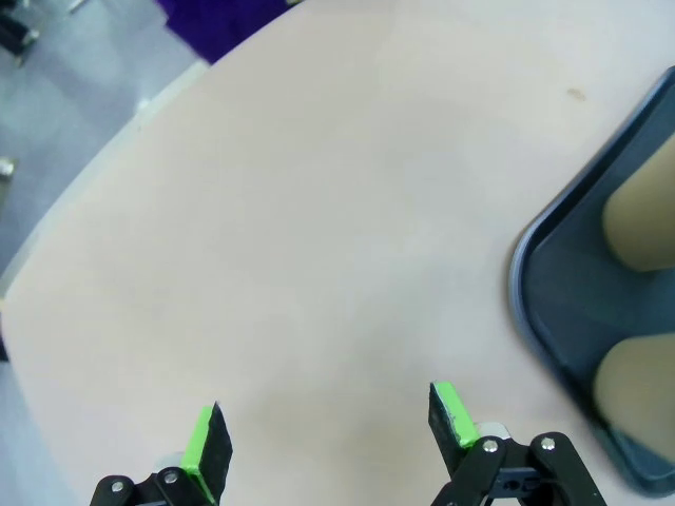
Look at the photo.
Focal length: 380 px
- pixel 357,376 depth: 244 millimeters
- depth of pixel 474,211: 246 millimeters
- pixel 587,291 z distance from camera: 218 millimeters
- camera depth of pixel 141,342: 271 millimeters
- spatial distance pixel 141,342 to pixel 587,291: 329 millimeters
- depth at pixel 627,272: 217 millimeters
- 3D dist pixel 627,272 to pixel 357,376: 209 millimeters
